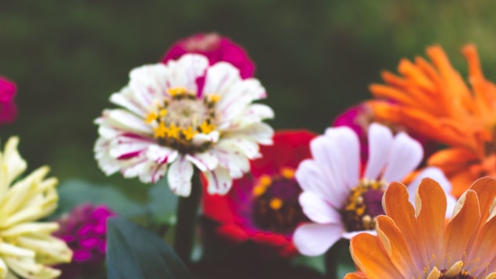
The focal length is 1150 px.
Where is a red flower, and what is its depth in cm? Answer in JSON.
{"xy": [265, 197], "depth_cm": 44.9}
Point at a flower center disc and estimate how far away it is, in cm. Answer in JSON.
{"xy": [184, 120], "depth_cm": 39.6}
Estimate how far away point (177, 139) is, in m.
0.391
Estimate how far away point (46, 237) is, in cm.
39.6
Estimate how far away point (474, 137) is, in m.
0.438
